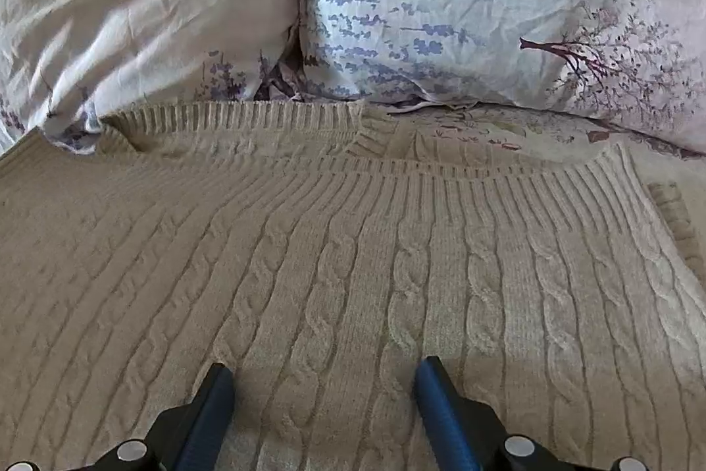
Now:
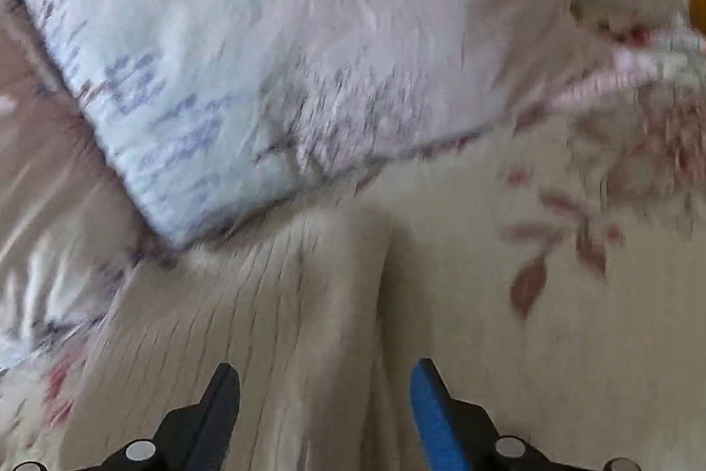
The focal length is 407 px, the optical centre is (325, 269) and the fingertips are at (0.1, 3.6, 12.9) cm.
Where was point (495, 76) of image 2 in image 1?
out of view
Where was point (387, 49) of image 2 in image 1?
[701, 39]
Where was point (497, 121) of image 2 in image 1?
out of view
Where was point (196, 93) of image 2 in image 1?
out of view
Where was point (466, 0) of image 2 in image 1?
out of view
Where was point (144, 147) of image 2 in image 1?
out of view
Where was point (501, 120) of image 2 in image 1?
out of view
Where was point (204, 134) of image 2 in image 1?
out of view
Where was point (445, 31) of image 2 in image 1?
out of view
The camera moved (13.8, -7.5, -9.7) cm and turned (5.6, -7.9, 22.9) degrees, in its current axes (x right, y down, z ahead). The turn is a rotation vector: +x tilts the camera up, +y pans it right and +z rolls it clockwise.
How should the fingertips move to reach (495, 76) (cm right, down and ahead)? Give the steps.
Match in image 1: out of view, so can't triangulate
Depth: about 22.5 cm
Right of the camera: about 11.0 cm
Down from the camera: about -12.4 cm
Offset = (right, down, depth) - fingertips = (11.0, -12.4, 22.5) - (0.1, 3.6, 12.9) = (10.9, -16.0, 9.6) cm
Between the fingers? no
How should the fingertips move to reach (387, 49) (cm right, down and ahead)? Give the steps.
Match in image 1: (701, 39)
Lens distortion: too large to triangulate
Depth: about 21.8 cm
Right of the camera: about 3.8 cm
Down from the camera: about -13.2 cm
Offset = (right, down, depth) - fingertips = (3.8, -13.2, 21.8) - (0.1, 3.6, 12.9) = (3.7, -16.8, 8.9) cm
Between the fingers? no
